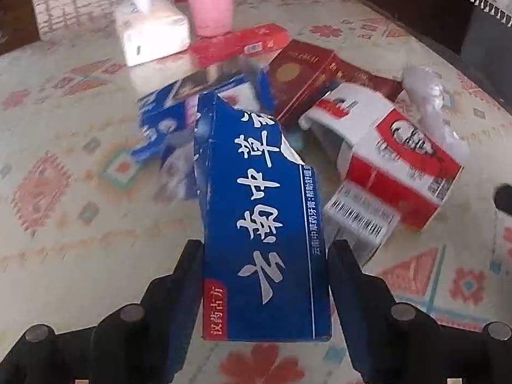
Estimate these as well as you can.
Camera-to-white tissue box near (151, 35) range? Roughly is fine.
About 41 centimetres.

I need the width of the blue carton near (265, 265). Roughly is fine.
About 5 centimetres.

What is the distance between the camera and the blue carton near (265, 265)? Roughly is fine.
About 11 centimetres.

